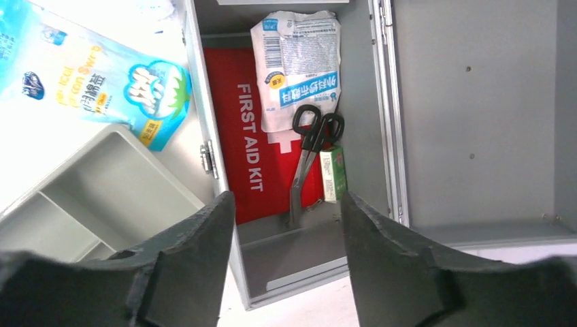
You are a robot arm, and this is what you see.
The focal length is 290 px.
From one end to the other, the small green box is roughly 0.060 m.
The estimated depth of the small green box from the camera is 0.321 m.
